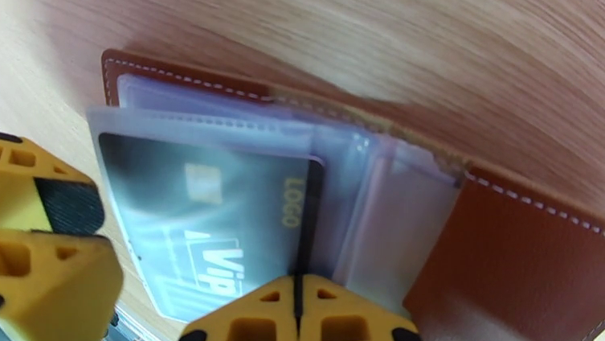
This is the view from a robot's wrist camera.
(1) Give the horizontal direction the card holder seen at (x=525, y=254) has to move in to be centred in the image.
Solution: left
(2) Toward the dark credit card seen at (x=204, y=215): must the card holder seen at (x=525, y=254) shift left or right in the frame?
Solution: left
